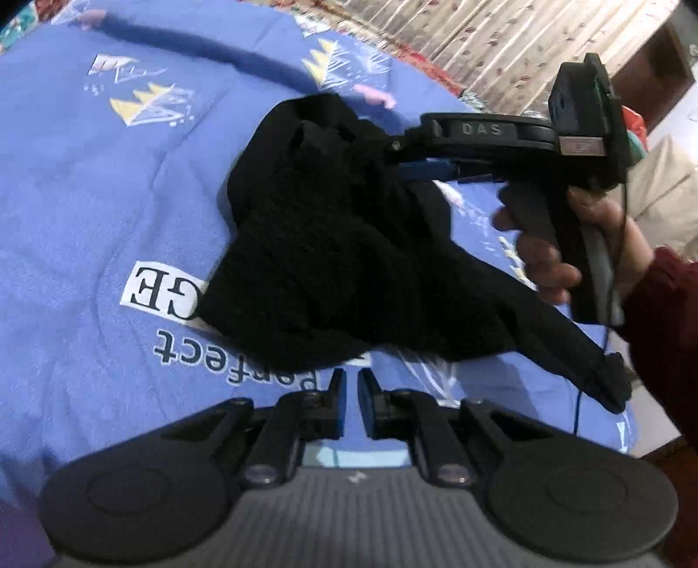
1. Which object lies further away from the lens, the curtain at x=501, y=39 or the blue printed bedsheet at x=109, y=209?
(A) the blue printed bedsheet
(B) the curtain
B
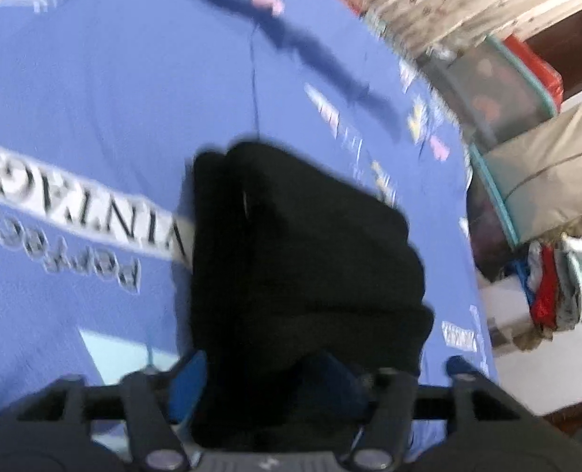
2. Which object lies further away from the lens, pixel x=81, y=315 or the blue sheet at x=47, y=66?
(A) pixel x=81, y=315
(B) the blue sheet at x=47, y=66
B
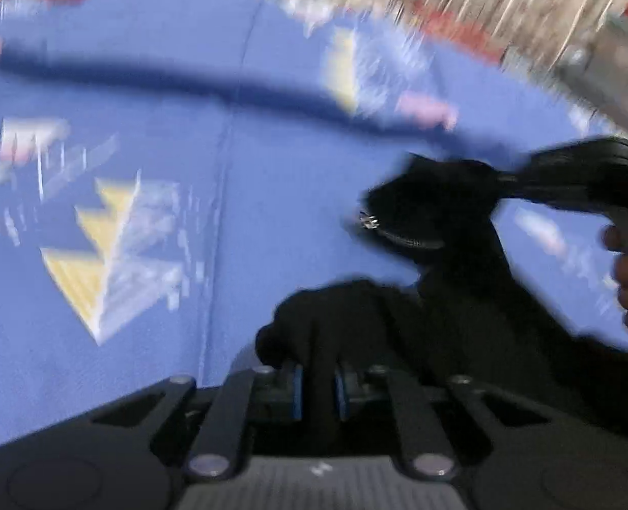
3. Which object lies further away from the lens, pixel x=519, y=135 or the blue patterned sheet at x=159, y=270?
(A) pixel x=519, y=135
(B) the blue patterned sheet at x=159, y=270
A
